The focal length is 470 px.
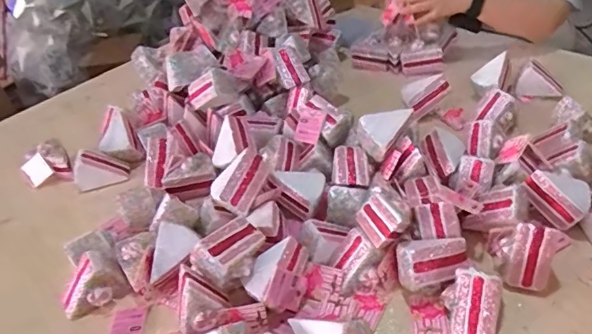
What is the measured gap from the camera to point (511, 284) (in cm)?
58.7

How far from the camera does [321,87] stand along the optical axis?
1001mm

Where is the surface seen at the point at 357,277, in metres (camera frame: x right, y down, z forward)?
(0.084, 0.149, 0.627)

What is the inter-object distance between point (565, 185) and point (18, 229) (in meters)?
0.969

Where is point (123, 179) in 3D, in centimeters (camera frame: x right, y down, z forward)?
(-33.8, 2.5, 96.6)

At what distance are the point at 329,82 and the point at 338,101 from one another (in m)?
0.059

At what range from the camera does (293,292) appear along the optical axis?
62.6 centimetres

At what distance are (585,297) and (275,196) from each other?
461 millimetres

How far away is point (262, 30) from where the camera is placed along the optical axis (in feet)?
3.505

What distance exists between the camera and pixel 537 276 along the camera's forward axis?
573 millimetres

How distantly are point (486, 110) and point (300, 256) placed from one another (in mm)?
494

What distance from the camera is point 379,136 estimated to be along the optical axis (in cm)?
76.1

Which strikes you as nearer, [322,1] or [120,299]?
[120,299]

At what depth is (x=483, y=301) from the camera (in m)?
0.542

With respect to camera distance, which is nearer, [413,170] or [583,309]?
[583,309]

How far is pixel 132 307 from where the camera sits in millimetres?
696

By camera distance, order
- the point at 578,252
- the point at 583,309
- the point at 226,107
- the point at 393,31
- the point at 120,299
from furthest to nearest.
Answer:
the point at 393,31, the point at 226,107, the point at 120,299, the point at 578,252, the point at 583,309

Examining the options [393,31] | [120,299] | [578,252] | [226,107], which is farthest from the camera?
[393,31]

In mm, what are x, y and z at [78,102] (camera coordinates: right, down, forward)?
(-555, -163, 1276)

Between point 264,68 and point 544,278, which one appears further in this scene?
point 264,68

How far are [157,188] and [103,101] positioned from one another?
0.528 meters

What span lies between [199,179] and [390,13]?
0.616 m

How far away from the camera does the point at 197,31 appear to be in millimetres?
1080
